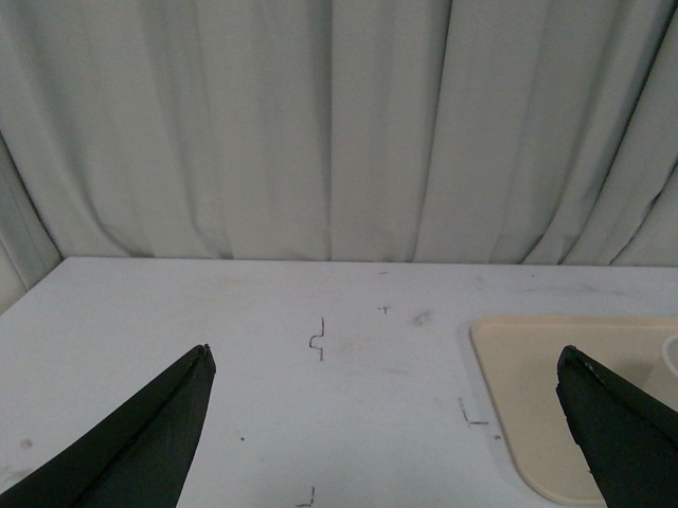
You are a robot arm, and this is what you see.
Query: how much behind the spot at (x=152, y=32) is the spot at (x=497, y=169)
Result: 8.9 centimetres
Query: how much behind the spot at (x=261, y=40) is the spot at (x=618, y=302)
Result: 10.6 centimetres
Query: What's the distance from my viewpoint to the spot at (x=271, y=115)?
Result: 48.2 centimetres
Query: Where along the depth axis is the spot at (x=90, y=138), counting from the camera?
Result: 51.4 centimetres
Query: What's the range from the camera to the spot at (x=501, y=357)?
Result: 45.6 centimetres
